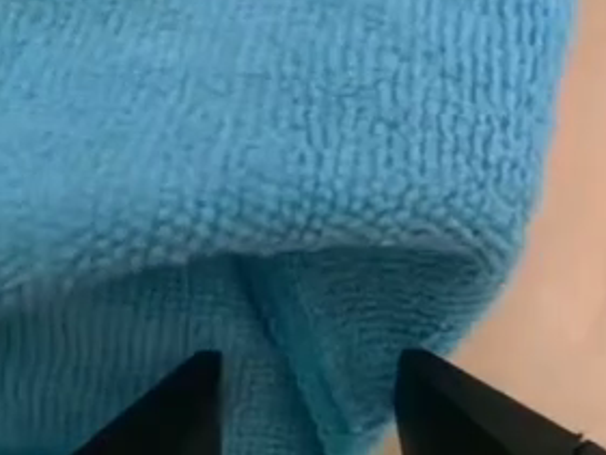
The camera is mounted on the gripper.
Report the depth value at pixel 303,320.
10.5 cm.
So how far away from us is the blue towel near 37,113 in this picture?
8.4 cm.
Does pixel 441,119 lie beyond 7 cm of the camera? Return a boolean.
True
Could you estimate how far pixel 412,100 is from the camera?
8.7 cm.
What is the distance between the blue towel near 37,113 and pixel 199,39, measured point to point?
2.2 cm.
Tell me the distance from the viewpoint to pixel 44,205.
7.8 cm.
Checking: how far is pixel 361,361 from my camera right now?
10.5 cm.
